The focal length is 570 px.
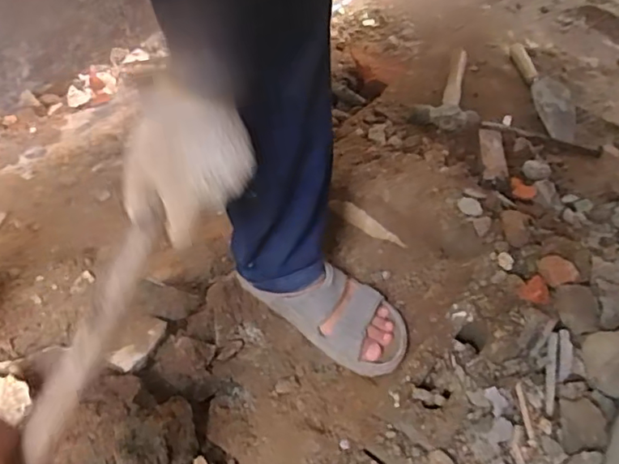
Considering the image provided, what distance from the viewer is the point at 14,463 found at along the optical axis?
398 mm

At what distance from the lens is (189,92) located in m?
0.48

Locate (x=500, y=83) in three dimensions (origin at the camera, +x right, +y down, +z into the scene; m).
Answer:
(0.410, -0.320, 1.225)

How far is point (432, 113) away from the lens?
106.2cm

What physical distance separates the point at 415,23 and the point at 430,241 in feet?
3.33

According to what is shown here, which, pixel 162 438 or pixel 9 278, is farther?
pixel 9 278

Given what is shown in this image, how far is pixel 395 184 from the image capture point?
879 millimetres

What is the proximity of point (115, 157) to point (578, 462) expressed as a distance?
3.230ft

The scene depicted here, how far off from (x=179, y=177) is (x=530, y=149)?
756mm

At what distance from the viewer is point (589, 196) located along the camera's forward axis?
1003 mm

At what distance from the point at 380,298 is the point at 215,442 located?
0.976 ft

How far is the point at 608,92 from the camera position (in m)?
1.20

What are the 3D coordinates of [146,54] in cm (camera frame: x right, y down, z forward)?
(-40.7, -44.1, 142.0)

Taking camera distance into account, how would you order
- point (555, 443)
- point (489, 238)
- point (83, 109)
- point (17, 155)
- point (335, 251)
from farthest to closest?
point (83, 109) > point (17, 155) > point (335, 251) > point (489, 238) > point (555, 443)

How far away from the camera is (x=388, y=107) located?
1101mm

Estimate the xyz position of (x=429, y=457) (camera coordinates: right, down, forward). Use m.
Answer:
(0.139, 0.260, 0.656)

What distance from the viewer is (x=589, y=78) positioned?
127.1 cm

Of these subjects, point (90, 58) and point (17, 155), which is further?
point (90, 58)

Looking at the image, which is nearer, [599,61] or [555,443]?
[555,443]

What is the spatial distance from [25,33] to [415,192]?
91.2 centimetres

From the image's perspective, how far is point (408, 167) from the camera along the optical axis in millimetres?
902

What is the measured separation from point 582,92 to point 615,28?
318 millimetres

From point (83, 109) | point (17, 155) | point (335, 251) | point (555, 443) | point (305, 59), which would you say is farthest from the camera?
point (83, 109)
